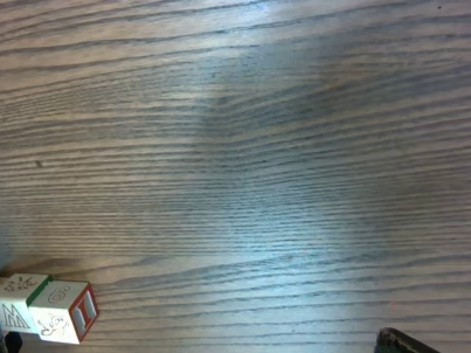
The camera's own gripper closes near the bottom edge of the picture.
**Question:** If you want to line up with the pale block at (18, 291), is it a left or a right move? Tell me briefly.
**Answer:** Left for the pale block at (18, 291).

**Question:** From the tips of the fingers, how far forward along the approach axis is the pale block at (18, 291)? No need to be exact. Tell me briefly.
**Answer:** That'd be 135 millimeters.

